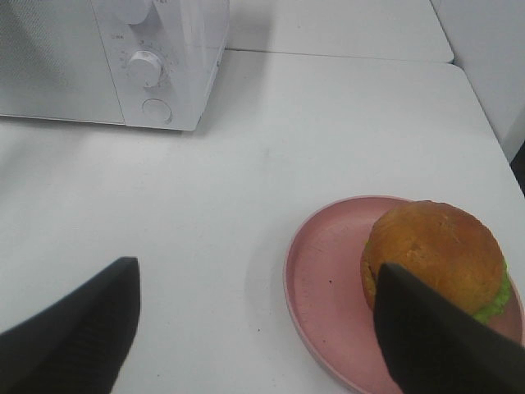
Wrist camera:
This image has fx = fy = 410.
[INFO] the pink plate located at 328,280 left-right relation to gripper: right
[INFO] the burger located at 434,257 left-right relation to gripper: right
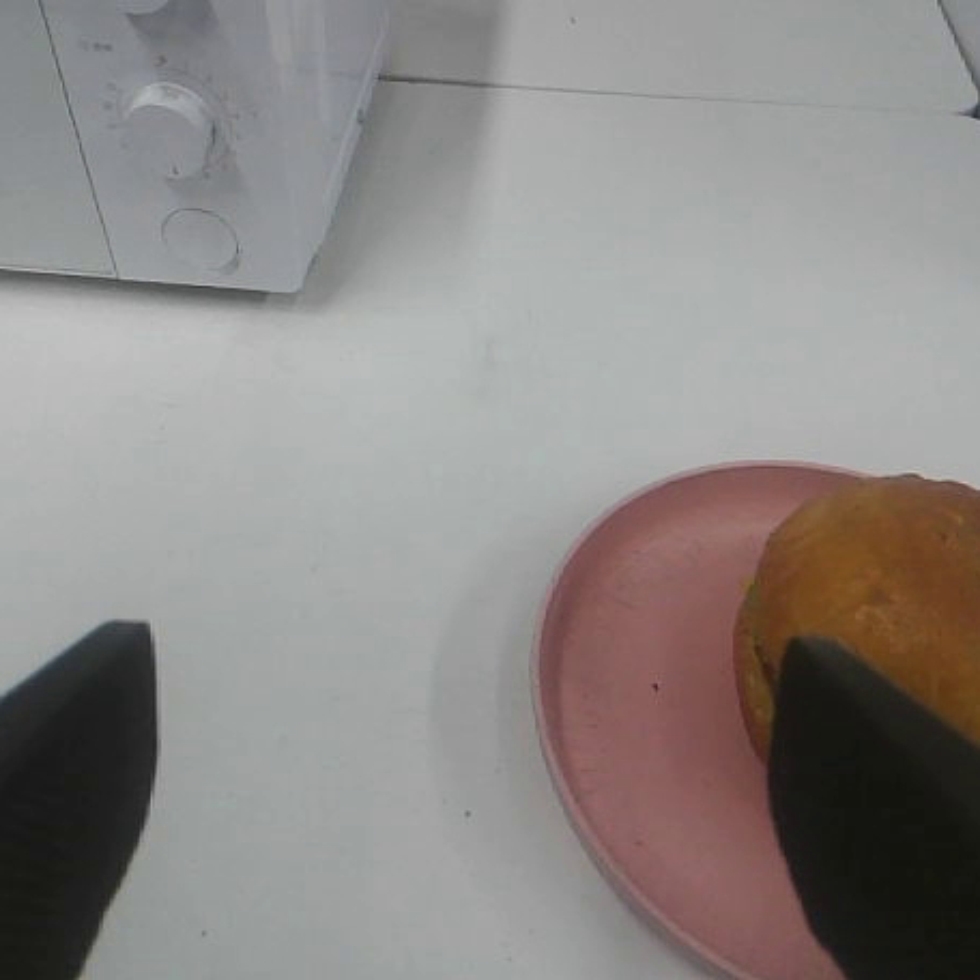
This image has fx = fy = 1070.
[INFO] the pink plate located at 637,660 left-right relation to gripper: right
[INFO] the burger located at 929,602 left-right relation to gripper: right
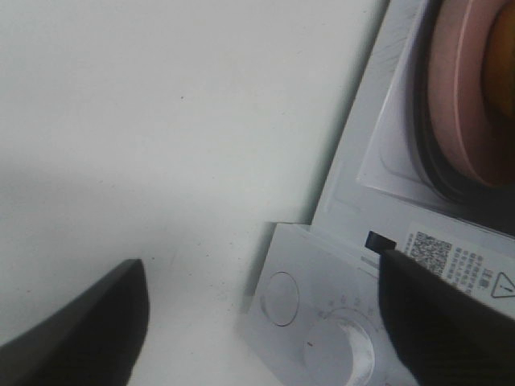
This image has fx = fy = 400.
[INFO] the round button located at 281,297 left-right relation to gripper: right
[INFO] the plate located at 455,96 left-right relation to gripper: right
